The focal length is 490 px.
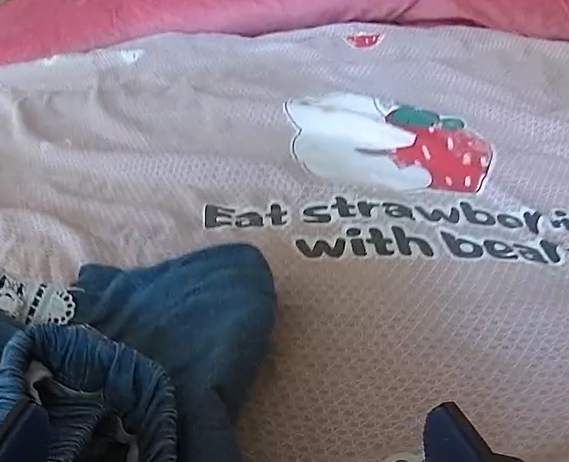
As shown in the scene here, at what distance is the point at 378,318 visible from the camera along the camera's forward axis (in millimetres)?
214

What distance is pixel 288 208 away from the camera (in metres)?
0.291

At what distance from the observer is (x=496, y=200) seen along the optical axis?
277 millimetres

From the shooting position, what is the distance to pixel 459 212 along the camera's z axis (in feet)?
0.891

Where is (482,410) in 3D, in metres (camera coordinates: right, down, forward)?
(0.079, 0.068, 0.169)

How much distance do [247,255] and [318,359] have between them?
5.5 centimetres

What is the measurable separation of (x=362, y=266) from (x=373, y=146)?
0.396ft

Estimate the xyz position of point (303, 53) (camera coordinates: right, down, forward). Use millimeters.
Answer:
(23, -191, 495)

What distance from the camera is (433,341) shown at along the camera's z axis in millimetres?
200

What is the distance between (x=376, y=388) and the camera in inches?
7.32

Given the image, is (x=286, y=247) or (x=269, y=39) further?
(x=269, y=39)

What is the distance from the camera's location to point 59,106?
497mm

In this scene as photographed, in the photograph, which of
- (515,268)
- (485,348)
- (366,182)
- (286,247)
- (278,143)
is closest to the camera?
(485,348)

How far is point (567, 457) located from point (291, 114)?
313 millimetres

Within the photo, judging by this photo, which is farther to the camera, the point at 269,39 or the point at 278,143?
the point at 269,39

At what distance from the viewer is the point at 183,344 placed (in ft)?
0.584

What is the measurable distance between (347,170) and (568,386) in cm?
19.4
